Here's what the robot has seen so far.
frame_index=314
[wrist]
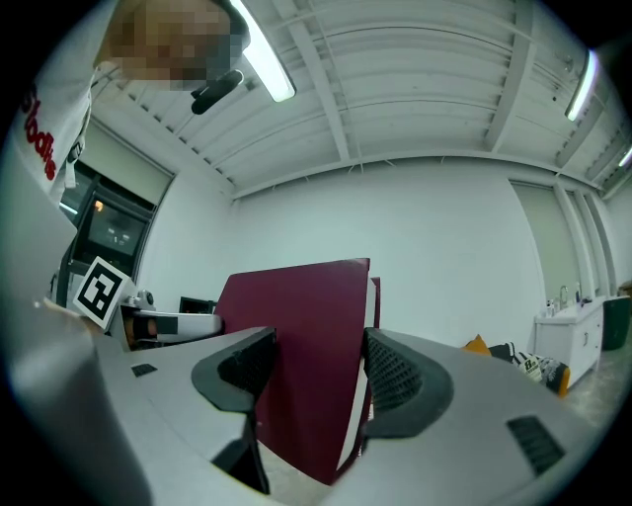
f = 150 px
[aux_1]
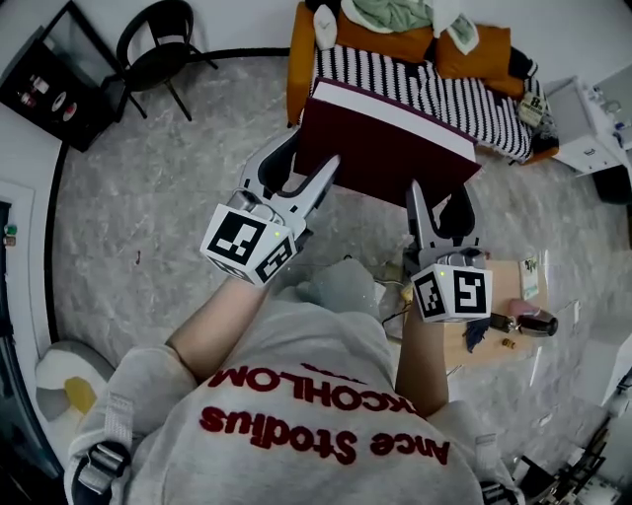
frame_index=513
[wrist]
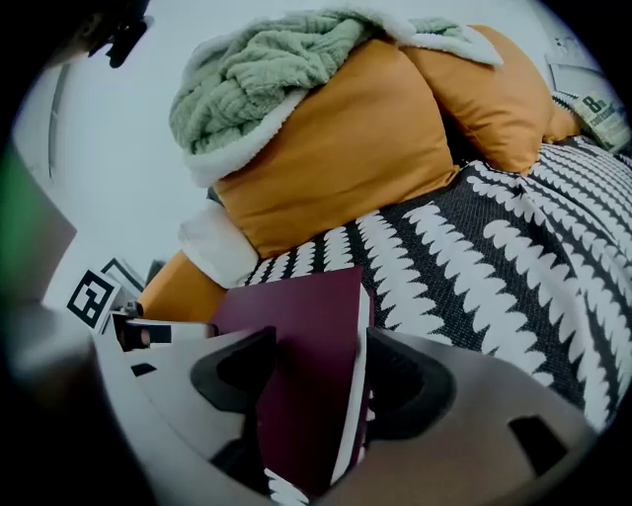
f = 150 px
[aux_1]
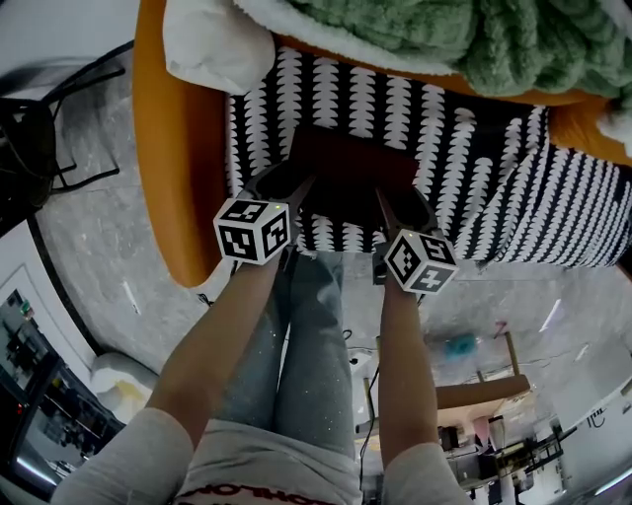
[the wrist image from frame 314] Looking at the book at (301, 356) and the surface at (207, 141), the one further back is the surface at (207, 141).
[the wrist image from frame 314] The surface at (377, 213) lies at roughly 5 ft from the camera.
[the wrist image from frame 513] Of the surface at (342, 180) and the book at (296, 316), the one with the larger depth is the surface at (342, 180).
